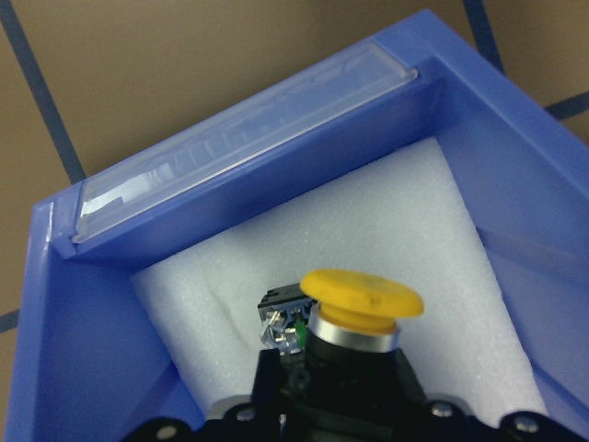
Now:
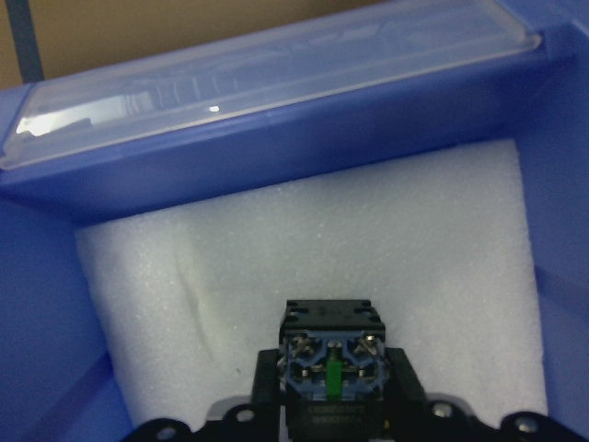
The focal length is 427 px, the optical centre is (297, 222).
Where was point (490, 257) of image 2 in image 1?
[440, 228]
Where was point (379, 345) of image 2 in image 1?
moved
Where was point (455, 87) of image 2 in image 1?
[367, 117]
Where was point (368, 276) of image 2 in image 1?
[350, 263]
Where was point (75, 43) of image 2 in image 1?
[100, 140]
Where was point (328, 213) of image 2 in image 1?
[309, 222]
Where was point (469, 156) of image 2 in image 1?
[404, 156]
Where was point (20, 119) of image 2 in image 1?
[82, 204]
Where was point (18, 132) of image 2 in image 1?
[82, 214]
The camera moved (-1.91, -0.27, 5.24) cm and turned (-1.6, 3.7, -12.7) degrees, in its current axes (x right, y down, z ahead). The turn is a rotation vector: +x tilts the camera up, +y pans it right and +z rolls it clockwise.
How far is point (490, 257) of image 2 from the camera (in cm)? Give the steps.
Match in image 1: (440, 228)
Lens distortion: small
Without the rotation = (440, 228) rotated by (1.6, -3.7, 12.7) degrees = (407, 244)
Shift in x = 407 - 490 = -83 px
Pixels from centre = 407 - 297 = 110 px
Depth = (focal length × move right - pixels from centre × move ahead) / shift = (427 × (-1.91) - 110 × 5.24) / (-83) = (-815.57 - 576.4) / (-83) = -1391.97 / (-83) = 16.8 cm
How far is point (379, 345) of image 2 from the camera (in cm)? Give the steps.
Match in image 1: it moved, so can't triangulate
Depth by eye ≈ 14.2 cm
